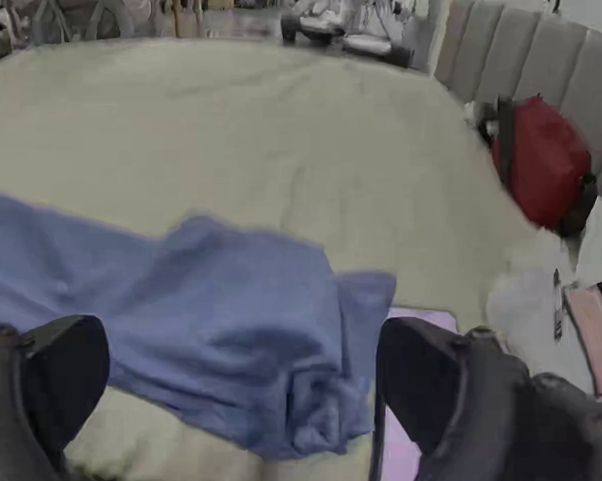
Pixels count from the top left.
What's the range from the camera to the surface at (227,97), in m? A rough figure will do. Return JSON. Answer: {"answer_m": 0.49}
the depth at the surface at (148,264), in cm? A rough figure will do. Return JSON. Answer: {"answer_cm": 22}
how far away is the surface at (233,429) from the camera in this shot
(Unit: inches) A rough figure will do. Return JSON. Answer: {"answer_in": 7}
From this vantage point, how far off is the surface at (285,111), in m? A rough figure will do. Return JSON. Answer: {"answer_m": 0.48}
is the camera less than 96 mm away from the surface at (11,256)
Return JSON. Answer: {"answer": false}
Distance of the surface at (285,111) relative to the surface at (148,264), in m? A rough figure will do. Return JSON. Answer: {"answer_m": 0.38}
